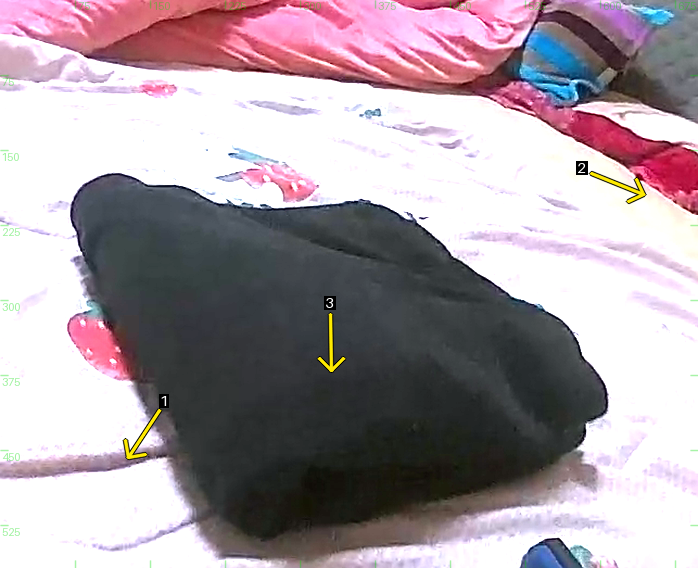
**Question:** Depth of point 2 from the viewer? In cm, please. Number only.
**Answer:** 102.5

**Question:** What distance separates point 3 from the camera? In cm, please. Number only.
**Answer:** 23.7

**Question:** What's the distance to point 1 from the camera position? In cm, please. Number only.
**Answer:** 25.8

